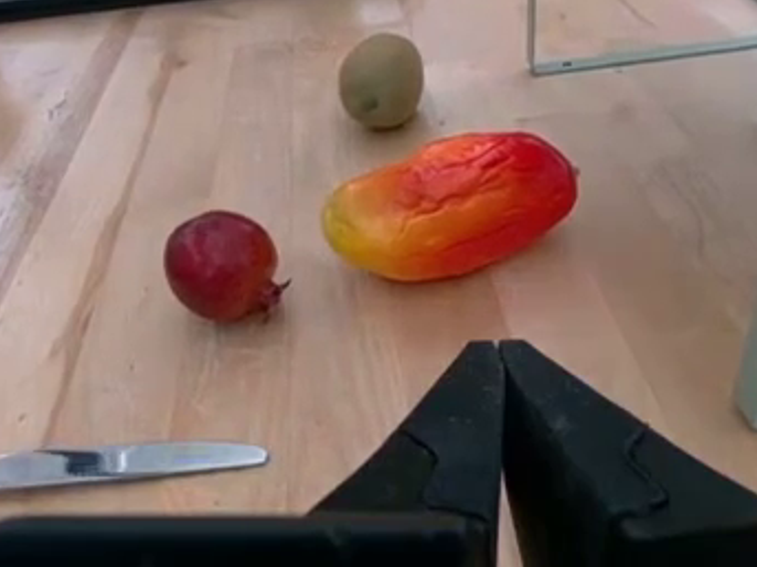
If the gripper were moved to the right, would it end up farther from the red fruit seen at (224, 257)?
Yes.
Determine whether a 10 inches forward translation of the gripper leaves the fingertips short of the point level with the red fruit seen at (224, 257).
No.
